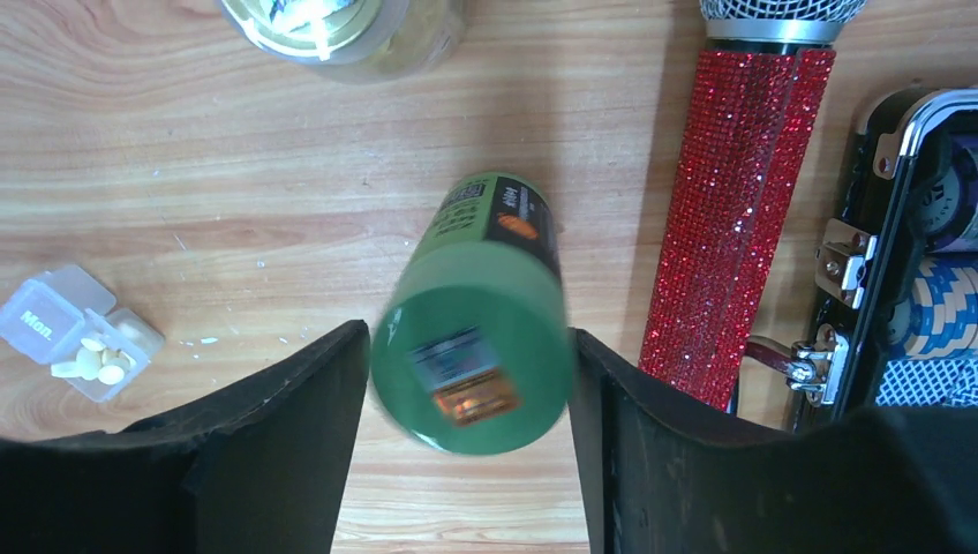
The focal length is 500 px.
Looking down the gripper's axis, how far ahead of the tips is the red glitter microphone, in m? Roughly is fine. roughly 0.06 m
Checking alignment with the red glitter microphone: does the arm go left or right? right
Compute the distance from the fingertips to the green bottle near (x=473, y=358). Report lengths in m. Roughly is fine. roughly 0.04 m
